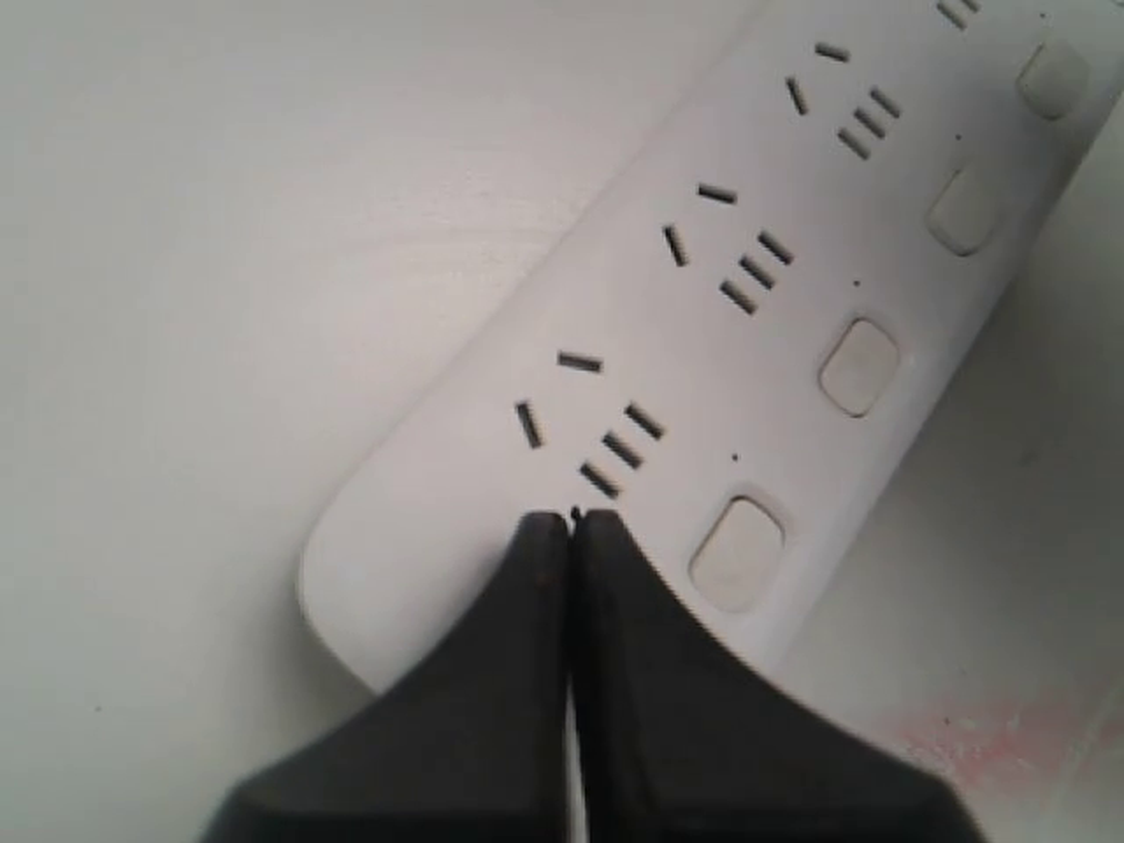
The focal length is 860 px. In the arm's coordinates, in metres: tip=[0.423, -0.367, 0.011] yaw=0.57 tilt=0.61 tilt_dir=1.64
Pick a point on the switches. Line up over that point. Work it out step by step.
Switches: at (733, 554)
Spot straight below the gripper: (499, 593)
Error right in the image ≈ 0.034 m
Error up in the image ≈ 0.008 m
Image right, in the arm's axes = (cos(yaw), sin(yaw)) = (cos(0.57), sin(0.57)) = (0.842, 0.540)
Image up, in the arm's axes = (-sin(yaw), cos(yaw)) = (-0.540, 0.842)
Move = error right · image right + error up · image up = 0.034 · (0.842, 0.540) + 0.008 · (-0.540, 0.842) = (0.024, 0.025) m
Goal = tip + move = (0.423, -0.367) + (0.024, 0.025) = (0.447, -0.342) m
Distance to move = √(0.024² + 0.025²) = 0.035 m
Lined up before the move (within 0.02 m)? 0.035 ≥ 0.02, so no
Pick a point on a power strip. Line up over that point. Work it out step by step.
Power strip: at (438, 547)
Spot straight below the gripper: (499, 593)
Error right in the image ≈ -0.016 m
Error up in the image ≈ 0.009 m
Image right, in the arm's axes = (cos(yaw), sin(yaw)) = (cos(0.57), sin(0.57)) = (0.842, 0.540)
Image up, in the arm's axes = (-sin(yaw), cos(yaw)) = (-0.540, 0.842)
Move = error right · image right + error up · image up = -0.016 · (0.842, 0.540) + 0.009 · (-0.540, 0.842) = (-0.018, -0.001) m
Goal = tip + move = (0.423, -0.367) + (-0.018, -0.001) = (0.405, -0.368) m
Distance to move = √((-0.018)² + (-0.001)²) = 0.018 m
Lined up before the move (within 0.02 m)? 0.018 < 0.02, so yes
